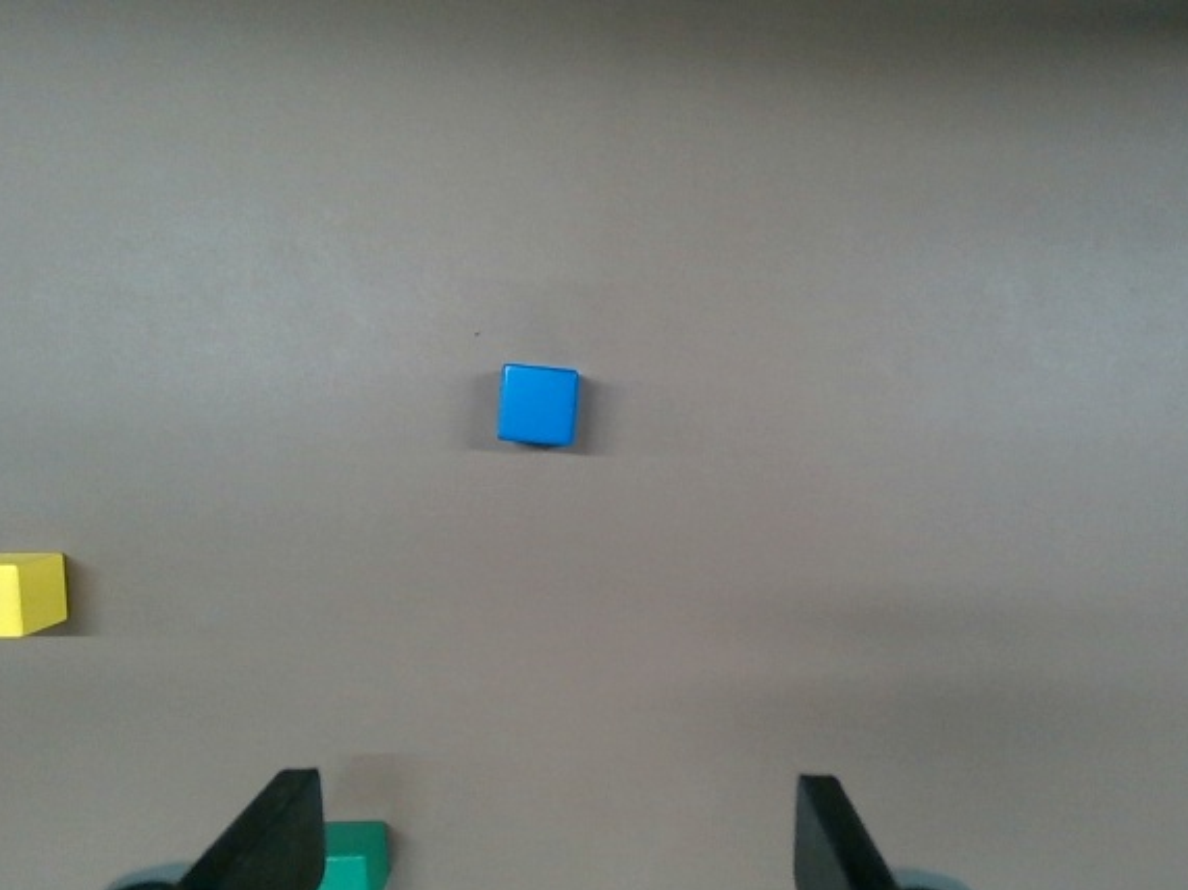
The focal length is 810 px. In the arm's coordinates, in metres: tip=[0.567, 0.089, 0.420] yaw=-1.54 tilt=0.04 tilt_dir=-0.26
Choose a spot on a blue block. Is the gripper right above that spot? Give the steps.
Blue block: at (537, 402)
Going straight down, the gripper lands at: (594, 539)
Offset right in the image: about -0.034 m
Offset up in the image: about 0.098 m
Image right, in the arm's axes = (cos(yaw), sin(yaw)) = (cos(-1.54), sin(-1.54)) = (0.031, -1.000)
Image up, in the arm's axes = (-sin(yaw), cos(yaw)) = (1.000, 0.031)
Move = offset right * image right + offset up * image up = -0.034 * (0.031, -1.000) + 0.098 * (1.000, 0.031) = (0.097, 0.037) m
Target = tip + move = (0.567, 0.089) + (0.097, 0.037) = (0.664, 0.126) m
Length of the move = sqrt(0.097^2 + 0.037^2) = 0.104 m
Lined up (within 0.02 m)? 0.104 >= 0.02, so no
